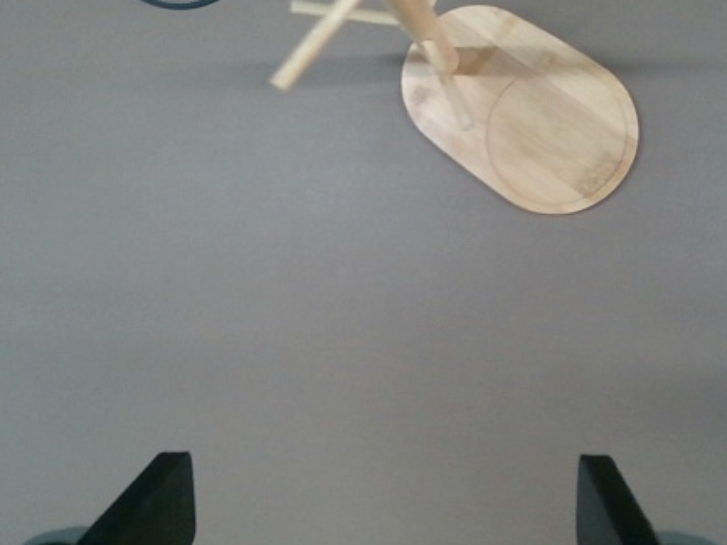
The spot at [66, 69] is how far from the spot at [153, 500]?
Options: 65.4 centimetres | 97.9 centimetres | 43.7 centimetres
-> 65.4 centimetres
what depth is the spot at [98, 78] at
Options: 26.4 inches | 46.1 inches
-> 26.4 inches
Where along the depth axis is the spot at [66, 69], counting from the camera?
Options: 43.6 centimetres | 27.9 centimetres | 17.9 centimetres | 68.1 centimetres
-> 68.1 centimetres
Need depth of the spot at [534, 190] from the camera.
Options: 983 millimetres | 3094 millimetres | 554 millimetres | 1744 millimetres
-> 554 millimetres
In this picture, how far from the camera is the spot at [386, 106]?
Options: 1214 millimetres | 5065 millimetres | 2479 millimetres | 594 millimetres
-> 594 millimetres
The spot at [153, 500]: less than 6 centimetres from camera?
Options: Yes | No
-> No
